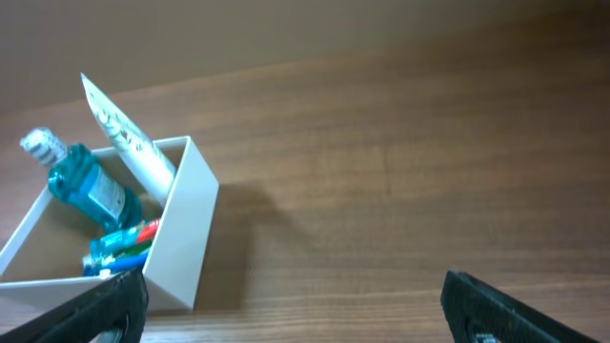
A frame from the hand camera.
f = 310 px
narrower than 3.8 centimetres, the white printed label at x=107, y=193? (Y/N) N
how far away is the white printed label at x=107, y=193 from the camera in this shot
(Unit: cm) 39.4 centimetres
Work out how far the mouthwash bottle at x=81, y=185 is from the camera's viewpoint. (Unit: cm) 36.0 centimetres
